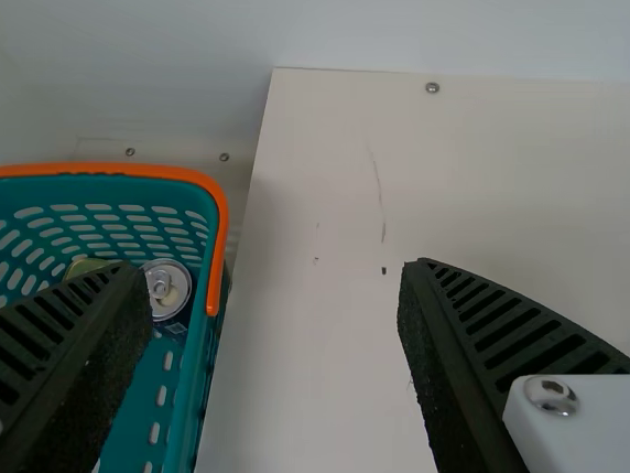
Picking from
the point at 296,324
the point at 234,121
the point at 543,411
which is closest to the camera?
the point at 543,411

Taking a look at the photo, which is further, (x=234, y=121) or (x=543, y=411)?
(x=234, y=121)

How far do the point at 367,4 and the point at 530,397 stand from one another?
1.297 ft

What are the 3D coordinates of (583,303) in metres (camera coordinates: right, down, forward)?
(0.214, 0.054, 0.347)

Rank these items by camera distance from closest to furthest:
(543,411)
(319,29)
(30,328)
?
(543,411)
(30,328)
(319,29)

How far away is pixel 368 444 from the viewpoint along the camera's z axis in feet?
1.016

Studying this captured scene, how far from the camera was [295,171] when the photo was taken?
407 millimetres

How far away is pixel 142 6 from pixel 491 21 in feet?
1.075

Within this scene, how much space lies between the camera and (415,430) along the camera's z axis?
1.027 ft

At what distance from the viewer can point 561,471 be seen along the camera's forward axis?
5.7 cm

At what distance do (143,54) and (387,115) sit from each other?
0.889 feet

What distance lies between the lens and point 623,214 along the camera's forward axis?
1.239 ft

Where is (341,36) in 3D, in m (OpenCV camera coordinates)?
(0.026, -0.195, 0.417)

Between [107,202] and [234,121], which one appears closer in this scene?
[107,202]

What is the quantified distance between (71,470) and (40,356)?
22 millimetres

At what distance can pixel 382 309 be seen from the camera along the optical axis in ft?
1.149

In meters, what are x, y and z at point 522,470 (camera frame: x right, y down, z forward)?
(0.030, 0.034, 0.062)

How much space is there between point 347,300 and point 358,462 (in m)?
0.119

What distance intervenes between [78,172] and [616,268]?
46.2cm

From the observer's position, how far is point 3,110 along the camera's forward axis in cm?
48.1

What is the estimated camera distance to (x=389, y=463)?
0.999 feet

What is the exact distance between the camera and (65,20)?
42.6cm

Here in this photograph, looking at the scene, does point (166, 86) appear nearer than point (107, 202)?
No
